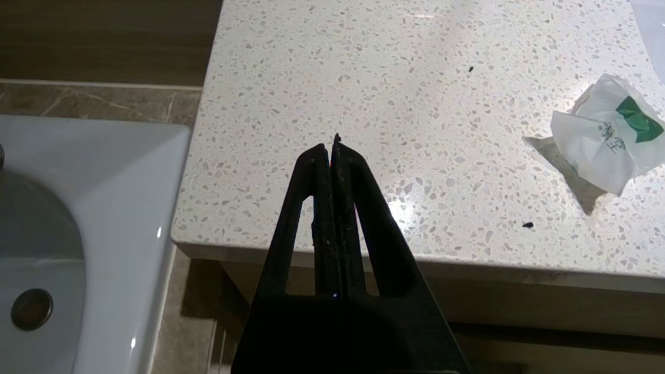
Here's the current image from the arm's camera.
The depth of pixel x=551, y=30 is 0.341 m.
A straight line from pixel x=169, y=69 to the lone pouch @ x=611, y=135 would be 0.519 m long.
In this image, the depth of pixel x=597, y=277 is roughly 0.267 m.
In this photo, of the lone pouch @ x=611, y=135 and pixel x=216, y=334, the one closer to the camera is the lone pouch @ x=611, y=135.
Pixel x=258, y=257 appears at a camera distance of 0.275 m.
